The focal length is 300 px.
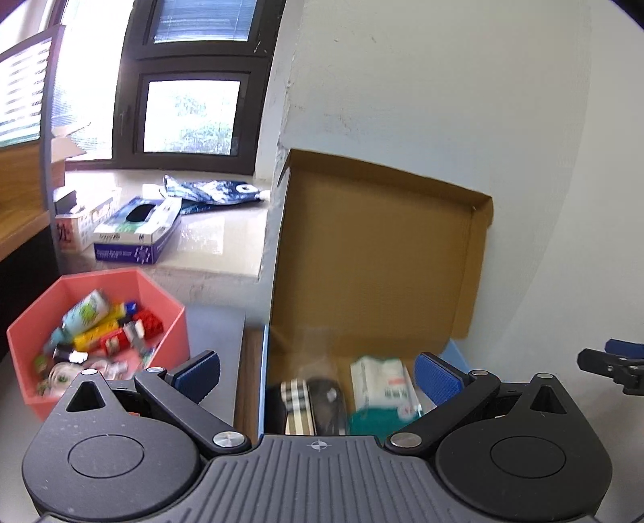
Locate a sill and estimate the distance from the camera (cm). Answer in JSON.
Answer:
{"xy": [201, 237], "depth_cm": 61.3}

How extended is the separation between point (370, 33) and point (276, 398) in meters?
0.527

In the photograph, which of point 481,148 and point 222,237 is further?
point 222,237

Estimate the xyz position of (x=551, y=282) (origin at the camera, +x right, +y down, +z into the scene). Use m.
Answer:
(0.491, 0.005, 0.496)

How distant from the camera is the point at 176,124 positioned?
1.127 m

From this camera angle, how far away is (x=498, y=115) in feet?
1.263

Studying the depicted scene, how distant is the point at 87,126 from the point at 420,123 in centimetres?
159.1

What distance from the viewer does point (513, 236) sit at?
49.8cm

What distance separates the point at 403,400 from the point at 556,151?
54.3 centimetres

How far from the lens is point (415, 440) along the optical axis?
0.196 feet

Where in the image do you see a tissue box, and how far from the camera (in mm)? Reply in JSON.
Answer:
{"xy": [137, 229], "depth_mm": 463}

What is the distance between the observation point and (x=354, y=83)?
0.364m

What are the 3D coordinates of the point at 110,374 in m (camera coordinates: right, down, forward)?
(-0.245, 0.111, 0.279)

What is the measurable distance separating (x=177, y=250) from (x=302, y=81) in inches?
15.32

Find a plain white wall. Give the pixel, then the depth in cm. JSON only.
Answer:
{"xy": [443, 101], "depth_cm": 37.8}

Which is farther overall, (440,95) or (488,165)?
(488,165)

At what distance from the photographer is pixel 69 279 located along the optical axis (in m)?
0.342

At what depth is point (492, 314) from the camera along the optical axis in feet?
1.931

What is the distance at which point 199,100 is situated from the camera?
1079 millimetres

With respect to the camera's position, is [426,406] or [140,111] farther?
[140,111]
